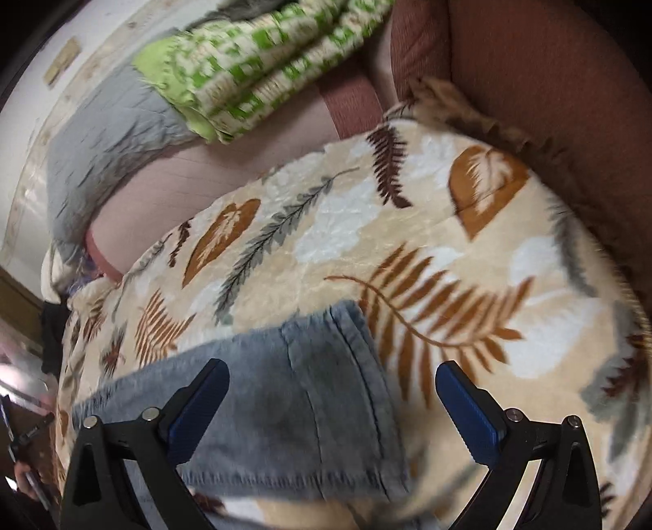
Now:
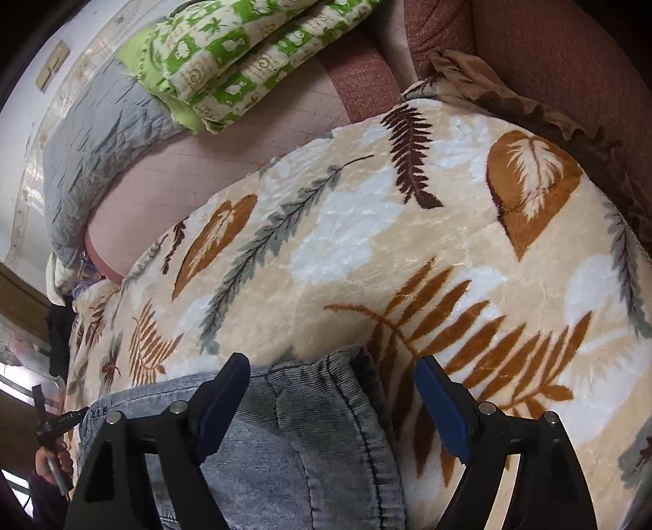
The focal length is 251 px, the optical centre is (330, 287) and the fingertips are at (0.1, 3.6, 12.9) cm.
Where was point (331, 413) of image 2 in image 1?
[333, 351]
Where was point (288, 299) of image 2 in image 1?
[294, 276]
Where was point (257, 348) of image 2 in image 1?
[268, 315]
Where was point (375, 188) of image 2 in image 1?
[361, 193]
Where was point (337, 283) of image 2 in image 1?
[333, 261]
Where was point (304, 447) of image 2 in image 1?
[313, 383]
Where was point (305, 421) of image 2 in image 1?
[313, 361]
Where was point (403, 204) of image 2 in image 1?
[382, 205]
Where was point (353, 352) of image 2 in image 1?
[349, 303]
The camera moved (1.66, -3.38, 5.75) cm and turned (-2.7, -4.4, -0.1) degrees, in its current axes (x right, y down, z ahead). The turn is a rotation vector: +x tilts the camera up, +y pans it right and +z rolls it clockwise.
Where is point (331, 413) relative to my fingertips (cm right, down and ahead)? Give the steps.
Same point in image 1: (333, 351)
Lens distortion: too large to triangulate
Estimated depth ≈ 13.5 cm
Right of the camera ≈ 0.1 cm
Down from the camera ≈ 7.4 cm
Offset = (right, down, depth) - fingertips = (0.1, 7.4, 13.5) - (0.1, 3.6, 12.9) = (0.0, 3.8, 0.6) cm
If I closed now, would that point be between the fingertips? no
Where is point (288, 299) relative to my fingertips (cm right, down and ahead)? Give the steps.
Same point in image 1: (294, 276)
Lens distortion: small
Without the rotation = (294, 276) rotated by (2.7, 4.4, 0.1) degrees = (313, 264)
Disparity in y = 264 - 299 = -35 px
Pixels from centre = 264 - 287 = -23 px
Depth = (focal length × move down - pixels from centre × move ahead) / disparity = (251 × (-3.38) - (-23) × 5.75) / (-35) = (-848.38 - (-132.25)) / (-35) = -716.13 / (-35) = 20.5 cm
Right of the camera = (x - centre x) × depth / focal length = (288 - 330) × 20.5 / 251 = -3.4 cm
Down from the camera = (y - centre y) × depth / focal length = (299 - 287) × 20.5 / 251 = 1.0 cm
Offset = (right, down, depth) - fingertips = (-3.4, 1.0, 20.5) - (0.1, 3.6, 12.9) = (-3.5, -2.6, 7.6) cm
If I closed now, would that point be between the fingertips? no
